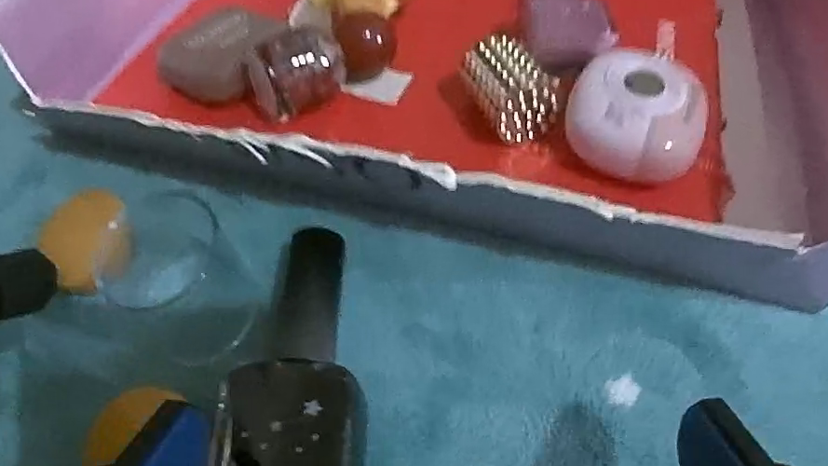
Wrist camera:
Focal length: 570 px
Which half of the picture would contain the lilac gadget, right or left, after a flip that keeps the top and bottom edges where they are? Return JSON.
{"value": "left"}
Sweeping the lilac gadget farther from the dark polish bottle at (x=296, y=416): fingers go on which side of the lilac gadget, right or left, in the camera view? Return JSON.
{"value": "left"}
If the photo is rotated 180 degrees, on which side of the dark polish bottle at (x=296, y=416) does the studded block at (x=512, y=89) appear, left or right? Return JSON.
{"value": "left"}
